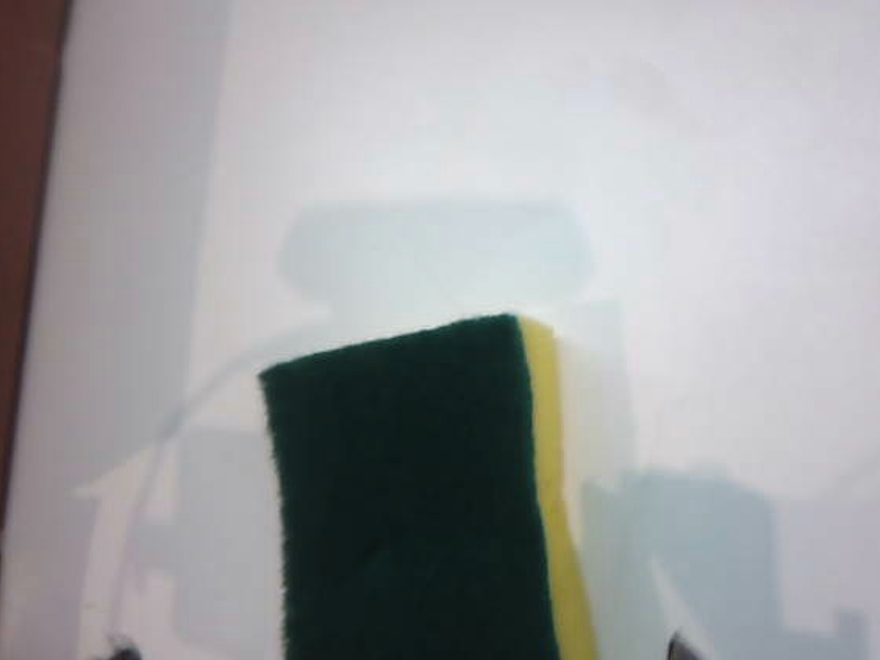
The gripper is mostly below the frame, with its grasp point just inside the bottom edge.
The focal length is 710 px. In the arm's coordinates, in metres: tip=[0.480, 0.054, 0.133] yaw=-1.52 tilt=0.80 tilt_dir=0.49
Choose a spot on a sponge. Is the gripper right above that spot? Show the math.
Sponge: at (438, 632)
Where the gripper would land: (546, 594)
Gap right in the image ≈ -0.026 m
Gap up in the image ≈ -0.010 m
Image right, in the arm's axes = (cos(yaw), sin(yaw)) = (cos(-1.52), sin(-1.52)) = (0.051, -0.999)
Image up, in the arm's axes = (-sin(yaw), cos(yaw)) = (0.999, 0.051)
Move = gap right × image right + gap up × image up = -0.026 × (0.051, -0.999) + (-0.010) × (0.999, 0.051) = (-0.011, 0.025) m
Goal = tip + move = (0.480, 0.054) + (-0.011, 0.025) = (0.469, 0.079) m
Length of the move = √((-0.011)² + 0.025²) = 0.027 m
Lined up (within 0.02 m)? 0.027 ≥ 0.02, so no
